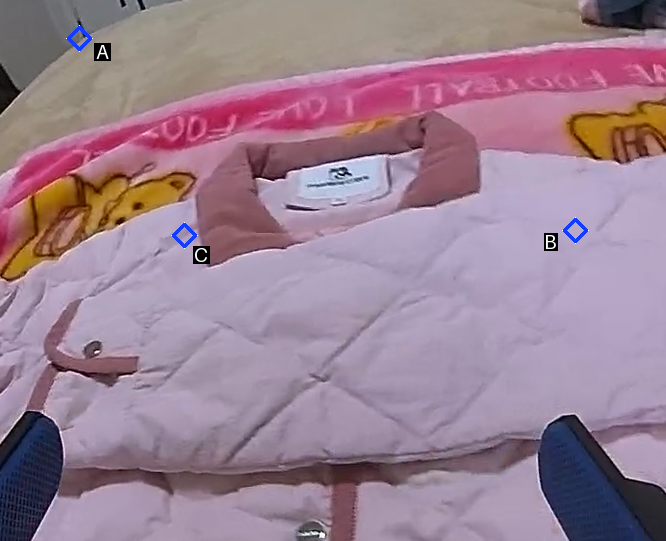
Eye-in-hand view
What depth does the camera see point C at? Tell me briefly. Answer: Maybe 47.6 cm.
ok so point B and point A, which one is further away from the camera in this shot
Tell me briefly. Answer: Probably point A.
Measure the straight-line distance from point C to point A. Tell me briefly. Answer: Straight line: 324.2 cm.
